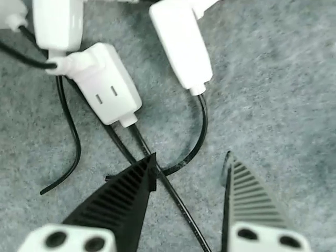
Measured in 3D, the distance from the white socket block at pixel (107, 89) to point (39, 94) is 7 centimetres.
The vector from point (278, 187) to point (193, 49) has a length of 12 centimetres.
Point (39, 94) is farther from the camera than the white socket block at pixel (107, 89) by 3 centimetres.
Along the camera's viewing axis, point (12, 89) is 18 centimetres out.
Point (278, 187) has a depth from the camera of 17 centimetres.
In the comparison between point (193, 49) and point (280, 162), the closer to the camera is point (193, 49).
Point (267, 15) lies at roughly 14 centimetres from the camera.
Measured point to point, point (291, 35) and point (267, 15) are 2 centimetres apart.
